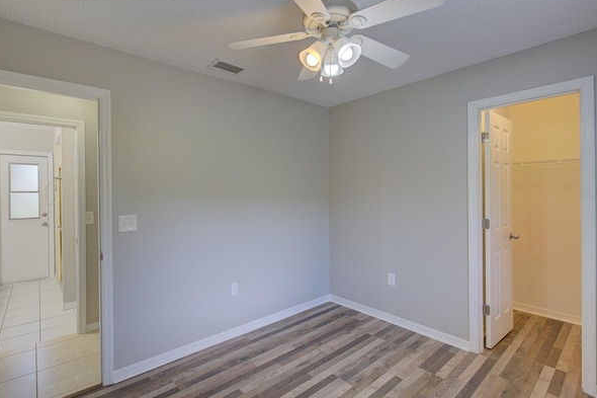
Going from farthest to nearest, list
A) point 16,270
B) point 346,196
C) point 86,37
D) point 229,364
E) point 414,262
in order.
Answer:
1. point 16,270
2. point 346,196
3. point 414,262
4. point 229,364
5. point 86,37

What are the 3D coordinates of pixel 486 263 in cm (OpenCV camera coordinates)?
(163, 56, 265)

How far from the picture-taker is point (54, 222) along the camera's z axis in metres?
4.82

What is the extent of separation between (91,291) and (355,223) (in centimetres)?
294

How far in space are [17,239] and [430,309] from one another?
235 inches

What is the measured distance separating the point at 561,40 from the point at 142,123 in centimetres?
314

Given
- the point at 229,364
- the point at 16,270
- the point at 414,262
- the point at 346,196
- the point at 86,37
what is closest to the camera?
the point at 86,37

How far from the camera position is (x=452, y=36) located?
206cm

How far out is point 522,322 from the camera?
3204mm

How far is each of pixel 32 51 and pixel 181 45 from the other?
918 mm

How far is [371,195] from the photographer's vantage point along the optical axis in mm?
3346

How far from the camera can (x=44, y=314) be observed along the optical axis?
3340mm

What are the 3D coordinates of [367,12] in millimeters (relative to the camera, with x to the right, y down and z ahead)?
(298, -805, 1268)

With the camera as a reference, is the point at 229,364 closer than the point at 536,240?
Yes

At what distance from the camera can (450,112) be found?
8.85 feet

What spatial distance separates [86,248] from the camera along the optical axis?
117 inches

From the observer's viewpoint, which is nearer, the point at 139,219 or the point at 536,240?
the point at 139,219

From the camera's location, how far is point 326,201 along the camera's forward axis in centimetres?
379

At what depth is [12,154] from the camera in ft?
14.6

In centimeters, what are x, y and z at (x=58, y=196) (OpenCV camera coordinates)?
(-333, -3, 396)

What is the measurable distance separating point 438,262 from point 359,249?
2.91 ft

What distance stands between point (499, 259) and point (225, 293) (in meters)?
2.57
